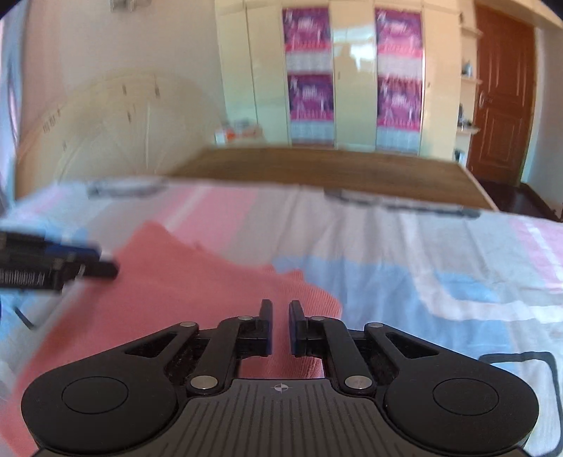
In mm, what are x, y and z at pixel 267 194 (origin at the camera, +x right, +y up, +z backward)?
(-24, 82, -422)

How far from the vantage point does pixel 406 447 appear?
34 mm

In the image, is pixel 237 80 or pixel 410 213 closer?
pixel 410 213

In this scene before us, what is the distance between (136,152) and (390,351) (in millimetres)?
1674

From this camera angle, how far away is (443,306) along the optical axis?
0.717 ft

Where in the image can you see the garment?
(169,288)

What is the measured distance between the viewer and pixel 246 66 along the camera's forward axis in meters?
2.020

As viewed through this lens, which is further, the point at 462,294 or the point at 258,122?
the point at 258,122

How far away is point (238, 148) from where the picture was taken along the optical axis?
197.6 centimetres

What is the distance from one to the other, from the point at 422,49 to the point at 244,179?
6.268 ft

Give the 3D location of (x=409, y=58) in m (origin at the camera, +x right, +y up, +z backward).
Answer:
(1.076, 1.580, -1.614)

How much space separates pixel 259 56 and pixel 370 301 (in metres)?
2.473

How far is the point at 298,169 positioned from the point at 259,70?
1289 millimetres

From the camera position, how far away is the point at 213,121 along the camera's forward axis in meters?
2.137

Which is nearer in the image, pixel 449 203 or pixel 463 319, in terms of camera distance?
pixel 463 319

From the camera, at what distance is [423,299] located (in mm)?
230

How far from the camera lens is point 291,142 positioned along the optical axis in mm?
2398

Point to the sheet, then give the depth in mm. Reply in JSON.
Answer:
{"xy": [422, 267], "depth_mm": 263}

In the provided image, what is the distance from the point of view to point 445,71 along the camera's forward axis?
1568mm
